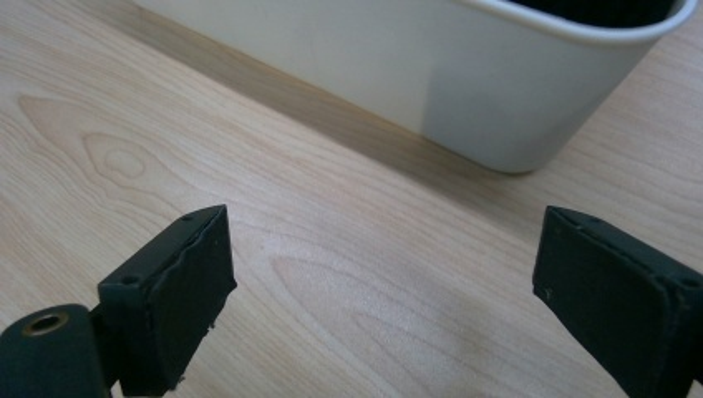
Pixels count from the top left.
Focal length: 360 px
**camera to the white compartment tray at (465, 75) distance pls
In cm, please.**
12.3 cm

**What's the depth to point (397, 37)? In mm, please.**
127 mm

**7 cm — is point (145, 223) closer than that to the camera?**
no

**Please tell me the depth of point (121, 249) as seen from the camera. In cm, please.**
15.2 cm

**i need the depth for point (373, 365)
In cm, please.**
12.6 cm

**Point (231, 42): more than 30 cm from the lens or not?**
no

